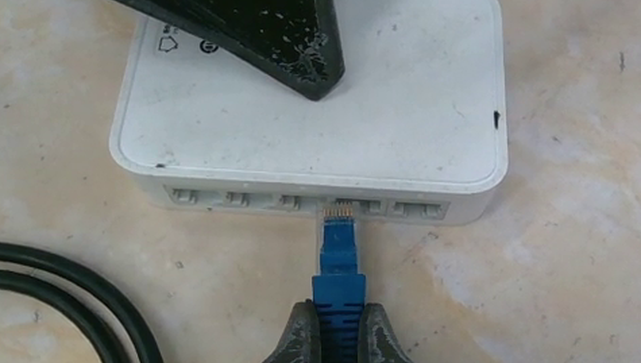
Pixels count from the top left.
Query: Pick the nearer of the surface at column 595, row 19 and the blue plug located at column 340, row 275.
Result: The blue plug located at column 340, row 275
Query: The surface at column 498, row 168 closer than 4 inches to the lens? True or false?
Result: False
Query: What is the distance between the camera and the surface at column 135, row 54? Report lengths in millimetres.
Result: About 167 millimetres
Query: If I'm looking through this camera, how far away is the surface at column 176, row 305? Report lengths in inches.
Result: About 6.2 inches
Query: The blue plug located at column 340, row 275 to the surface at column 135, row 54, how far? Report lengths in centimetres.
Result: About 8.3 centimetres
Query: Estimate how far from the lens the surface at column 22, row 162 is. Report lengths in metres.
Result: About 0.179 metres
